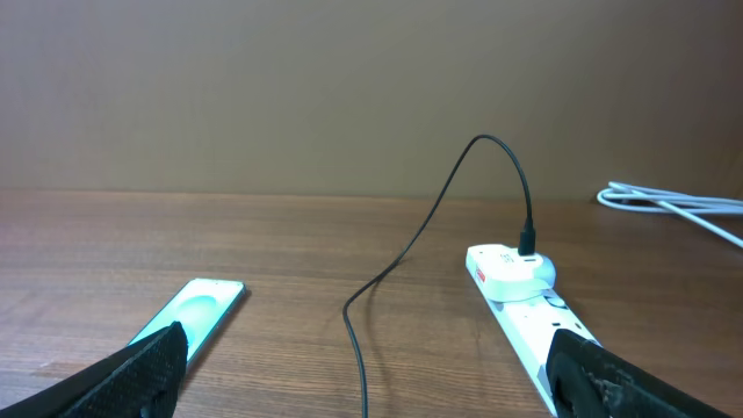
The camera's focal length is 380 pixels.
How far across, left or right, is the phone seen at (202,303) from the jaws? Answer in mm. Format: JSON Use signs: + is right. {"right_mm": -171}
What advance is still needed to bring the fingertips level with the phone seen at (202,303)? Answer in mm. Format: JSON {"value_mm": 237}
